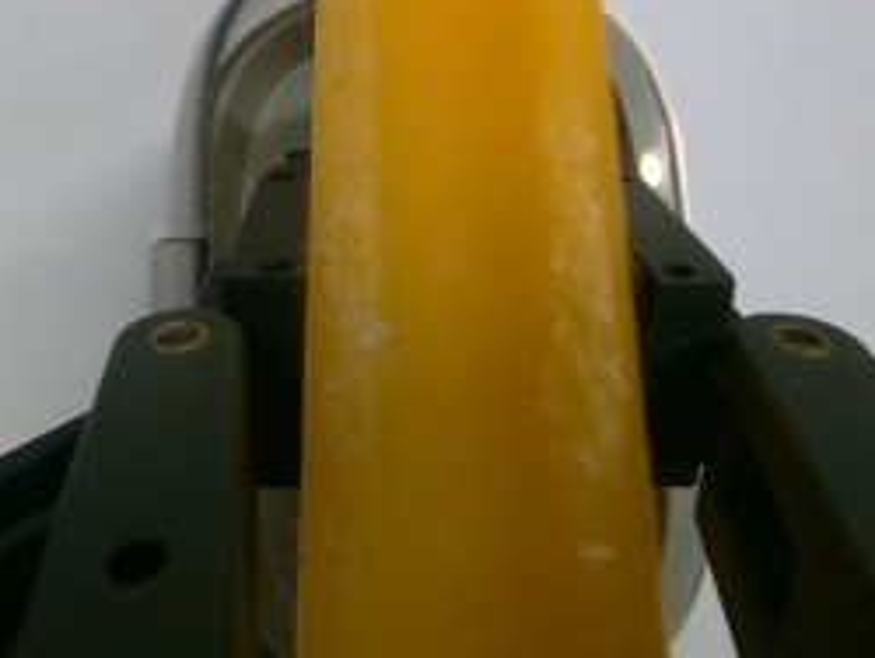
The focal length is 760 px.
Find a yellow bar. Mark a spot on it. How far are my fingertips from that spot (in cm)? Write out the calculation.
Where the fingertips would meet: pixel (463, 251), depth ≈ 11.2 cm
Yellow bar: pixel (481, 537), depth ≈ 6.8 cm
Forward = object depth - fingertip depth = 6.8 - 11.2 = -4.4 cm
Right of the fingertips ≈ -0.2 cm
Down from the fingertips ≈ 2.5 cm
Distance = √(forward² + right² + down²) = √((-4.4)² + (-0.2)² + 2.5²) = 5.1 cm
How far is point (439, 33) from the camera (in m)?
0.078
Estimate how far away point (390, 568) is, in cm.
6.8
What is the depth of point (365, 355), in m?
0.072
